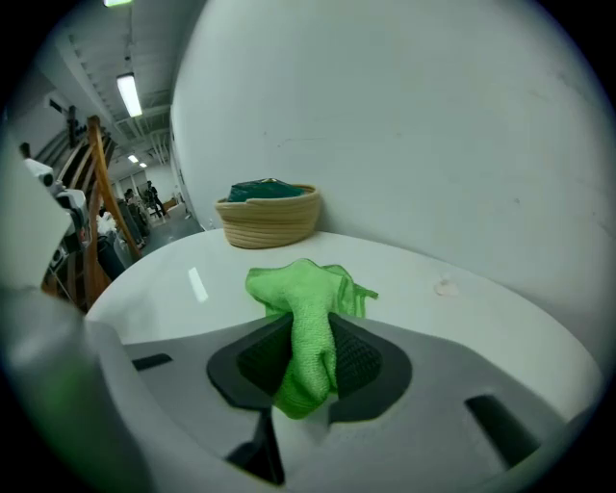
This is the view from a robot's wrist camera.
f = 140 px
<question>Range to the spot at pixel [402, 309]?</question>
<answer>Approximately 140mm.</answer>
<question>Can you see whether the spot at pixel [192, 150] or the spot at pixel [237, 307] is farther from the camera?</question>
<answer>The farther one is the spot at pixel [192, 150].</answer>
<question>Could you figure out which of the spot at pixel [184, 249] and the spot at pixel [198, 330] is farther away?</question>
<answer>The spot at pixel [184, 249].</answer>
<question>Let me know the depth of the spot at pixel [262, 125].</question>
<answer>316mm from the camera.</answer>
